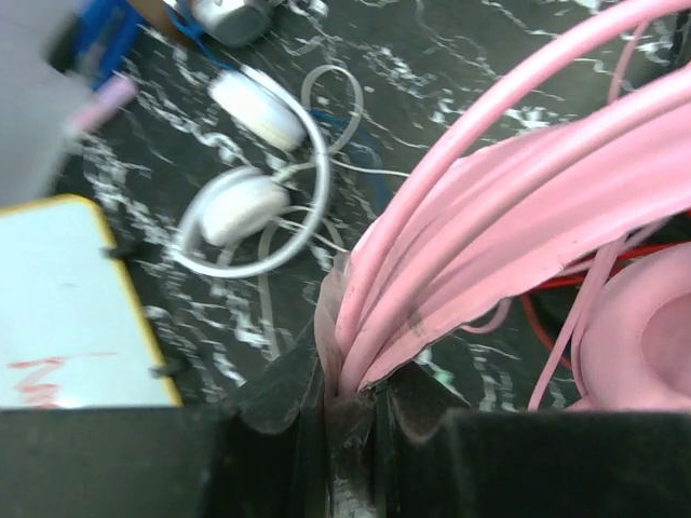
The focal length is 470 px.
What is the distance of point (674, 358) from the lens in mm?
185

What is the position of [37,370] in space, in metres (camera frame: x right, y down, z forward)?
(-0.320, 0.116, 0.489)

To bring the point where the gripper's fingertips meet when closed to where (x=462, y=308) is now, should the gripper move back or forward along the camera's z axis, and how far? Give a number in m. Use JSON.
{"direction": "back", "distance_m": 0.059}

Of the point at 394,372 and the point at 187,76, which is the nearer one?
the point at 394,372

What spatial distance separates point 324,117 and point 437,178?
386mm

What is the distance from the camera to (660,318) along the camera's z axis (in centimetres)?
19.4

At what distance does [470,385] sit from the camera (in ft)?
1.418

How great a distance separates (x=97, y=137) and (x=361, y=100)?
347mm

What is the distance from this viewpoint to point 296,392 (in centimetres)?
8.2

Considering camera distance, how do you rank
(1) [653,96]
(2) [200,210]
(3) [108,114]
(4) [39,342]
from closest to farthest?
(1) [653,96]
(2) [200,210]
(4) [39,342]
(3) [108,114]

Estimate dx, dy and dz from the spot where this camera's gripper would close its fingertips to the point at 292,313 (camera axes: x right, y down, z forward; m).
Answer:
(-0.058, 0.039, 0.349)

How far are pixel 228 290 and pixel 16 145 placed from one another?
0.335 meters

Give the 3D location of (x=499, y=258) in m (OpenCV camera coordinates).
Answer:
(0.030, 0.000, 0.091)

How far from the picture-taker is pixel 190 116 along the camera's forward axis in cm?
52.7

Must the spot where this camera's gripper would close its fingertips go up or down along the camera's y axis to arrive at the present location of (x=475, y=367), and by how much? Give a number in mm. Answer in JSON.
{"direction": "down", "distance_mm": 82}

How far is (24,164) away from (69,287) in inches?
8.12

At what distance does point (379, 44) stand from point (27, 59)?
0.397 metres

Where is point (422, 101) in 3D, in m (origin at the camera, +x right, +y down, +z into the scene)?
(0.071, -0.144, 0.428)

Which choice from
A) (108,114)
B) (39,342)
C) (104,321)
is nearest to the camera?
(39,342)

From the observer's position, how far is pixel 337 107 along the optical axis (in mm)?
460

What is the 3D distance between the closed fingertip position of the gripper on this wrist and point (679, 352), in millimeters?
142

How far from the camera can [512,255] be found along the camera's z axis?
0.293 ft

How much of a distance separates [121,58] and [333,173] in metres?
0.308

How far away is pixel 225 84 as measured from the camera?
41.5cm

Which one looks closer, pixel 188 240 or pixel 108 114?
pixel 188 240

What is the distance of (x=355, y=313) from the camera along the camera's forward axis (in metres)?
0.103

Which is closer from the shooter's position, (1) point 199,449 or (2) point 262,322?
(1) point 199,449
